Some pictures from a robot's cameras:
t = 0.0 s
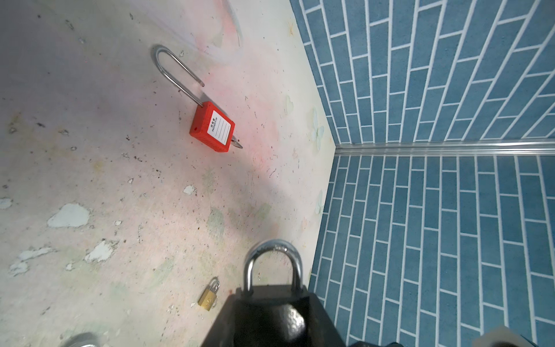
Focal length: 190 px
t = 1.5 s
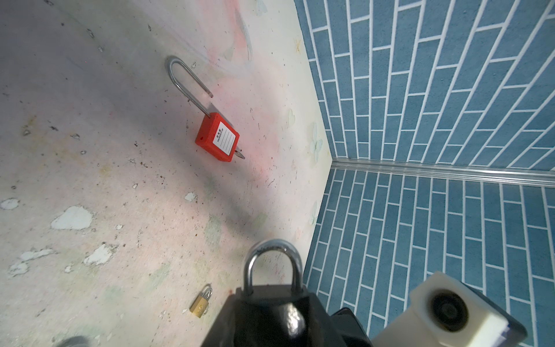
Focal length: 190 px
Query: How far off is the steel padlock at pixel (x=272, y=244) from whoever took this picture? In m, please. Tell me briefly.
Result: It's 0.082 m away.
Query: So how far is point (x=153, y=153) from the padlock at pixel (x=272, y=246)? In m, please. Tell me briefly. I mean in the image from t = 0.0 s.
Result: I'd say 0.169 m.
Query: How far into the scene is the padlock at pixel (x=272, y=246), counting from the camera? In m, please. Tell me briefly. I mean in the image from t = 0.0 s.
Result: Looks like 0.083 m.
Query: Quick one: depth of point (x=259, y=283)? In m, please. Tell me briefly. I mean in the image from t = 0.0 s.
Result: 0.373 m.
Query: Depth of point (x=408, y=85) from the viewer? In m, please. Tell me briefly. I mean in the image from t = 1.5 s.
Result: Its depth is about 0.468 m.
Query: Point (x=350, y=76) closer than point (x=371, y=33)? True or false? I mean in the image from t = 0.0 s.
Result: False.
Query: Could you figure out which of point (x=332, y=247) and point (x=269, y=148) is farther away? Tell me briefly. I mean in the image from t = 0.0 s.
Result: Farther: point (x=332, y=247)
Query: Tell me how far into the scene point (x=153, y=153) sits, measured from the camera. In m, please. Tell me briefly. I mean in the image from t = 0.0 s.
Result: 0.192 m from the camera.
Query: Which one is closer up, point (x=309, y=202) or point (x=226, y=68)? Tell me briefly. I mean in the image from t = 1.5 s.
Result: Point (x=226, y=68), I think.
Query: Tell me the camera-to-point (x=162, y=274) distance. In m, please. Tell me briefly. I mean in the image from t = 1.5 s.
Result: Maybe 0.215 m.
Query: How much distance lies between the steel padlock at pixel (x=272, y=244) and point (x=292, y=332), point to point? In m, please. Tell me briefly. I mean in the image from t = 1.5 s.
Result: The distance is about 0.034 m.
